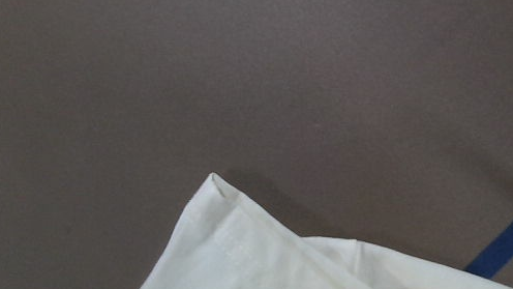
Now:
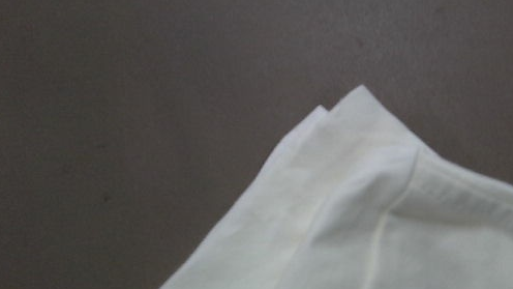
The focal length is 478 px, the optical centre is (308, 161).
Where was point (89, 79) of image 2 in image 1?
out of view
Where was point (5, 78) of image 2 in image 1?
out of view
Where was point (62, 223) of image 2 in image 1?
out of view
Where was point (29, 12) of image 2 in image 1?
out of view
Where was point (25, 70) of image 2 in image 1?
out of view
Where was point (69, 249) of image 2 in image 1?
out of view
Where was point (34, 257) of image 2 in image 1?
out of view
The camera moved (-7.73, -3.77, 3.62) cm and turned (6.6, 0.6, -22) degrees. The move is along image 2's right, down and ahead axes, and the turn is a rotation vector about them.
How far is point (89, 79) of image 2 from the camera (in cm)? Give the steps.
In image 1: out of view, so can't triangulate
Estimated depth ≈ 20.1 cm
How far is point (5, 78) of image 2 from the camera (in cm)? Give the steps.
In image 1: out of view, so can't triangulate
Estimated depth ≈ 20.4 cm
